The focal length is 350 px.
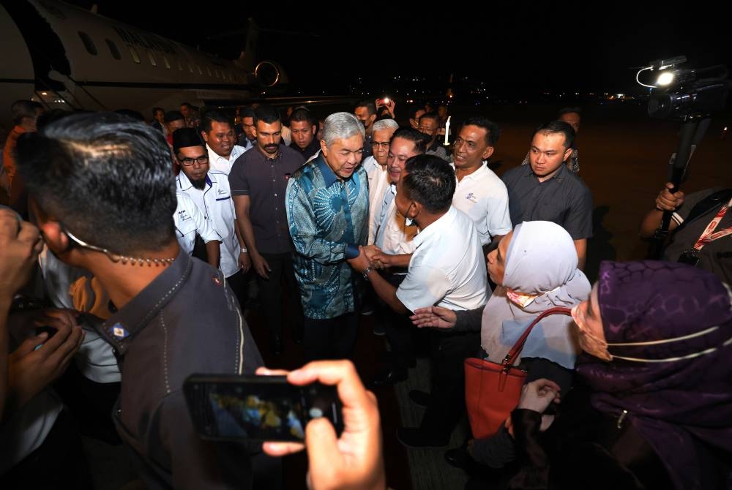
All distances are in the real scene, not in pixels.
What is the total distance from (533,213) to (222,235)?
10.2 feet

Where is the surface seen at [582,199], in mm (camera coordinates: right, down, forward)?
(2052, -434, 3318)

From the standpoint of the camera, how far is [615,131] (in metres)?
19.4

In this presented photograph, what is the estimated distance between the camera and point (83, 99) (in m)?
8.77

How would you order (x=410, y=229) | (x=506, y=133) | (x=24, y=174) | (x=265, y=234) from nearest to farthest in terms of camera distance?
(x=24, y=174), (x=410, y=229), (x=265, y=234), (x=506, y=133)

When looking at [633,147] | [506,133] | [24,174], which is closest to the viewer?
[24,174]

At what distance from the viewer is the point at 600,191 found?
8875 mm

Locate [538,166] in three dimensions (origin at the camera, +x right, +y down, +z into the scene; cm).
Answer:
(170, -78, 345)

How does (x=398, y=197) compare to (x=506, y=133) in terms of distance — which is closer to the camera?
(x=398, y=197)

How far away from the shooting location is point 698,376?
3.59 feet

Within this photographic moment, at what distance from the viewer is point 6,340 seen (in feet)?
3.75

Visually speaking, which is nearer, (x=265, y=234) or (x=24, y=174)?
(x=24, y=174)

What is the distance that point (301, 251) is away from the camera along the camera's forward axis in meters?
2.81

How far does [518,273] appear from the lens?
1.76 meters

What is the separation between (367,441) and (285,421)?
0.18 meters

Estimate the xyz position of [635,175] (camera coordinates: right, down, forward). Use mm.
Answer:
(7864, -2044, 10227)

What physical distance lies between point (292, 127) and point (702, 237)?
4702 millimetres

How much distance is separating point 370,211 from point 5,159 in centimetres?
479

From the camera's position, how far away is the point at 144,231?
3.63ft

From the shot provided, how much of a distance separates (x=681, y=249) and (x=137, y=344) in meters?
3.47

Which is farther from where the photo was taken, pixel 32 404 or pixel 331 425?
pixel 32 404

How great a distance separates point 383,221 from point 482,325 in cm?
172

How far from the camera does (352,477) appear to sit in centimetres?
73
